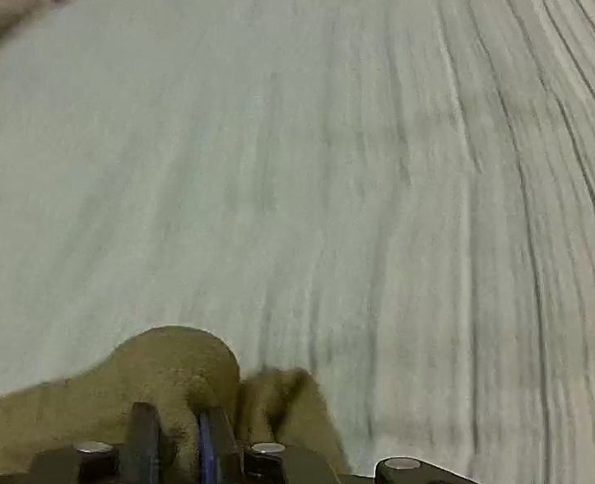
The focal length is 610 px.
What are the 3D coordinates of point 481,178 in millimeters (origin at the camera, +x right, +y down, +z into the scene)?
(74, -25, 238)

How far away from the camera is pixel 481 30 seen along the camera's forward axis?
318 mm

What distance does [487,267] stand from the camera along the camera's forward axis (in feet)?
0.66

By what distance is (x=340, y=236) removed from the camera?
253mm

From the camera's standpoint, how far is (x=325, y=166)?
29.7cm

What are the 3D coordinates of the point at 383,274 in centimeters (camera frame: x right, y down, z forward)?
(3.1, 1.2, 22.5)

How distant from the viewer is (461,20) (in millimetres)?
339

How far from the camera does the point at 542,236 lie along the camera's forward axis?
7.89 inches

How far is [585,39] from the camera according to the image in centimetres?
26.8

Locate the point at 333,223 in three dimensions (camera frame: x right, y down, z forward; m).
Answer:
(0.015, -0.008, 0.262)

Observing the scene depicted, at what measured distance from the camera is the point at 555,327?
0.17m

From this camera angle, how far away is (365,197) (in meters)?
0.26
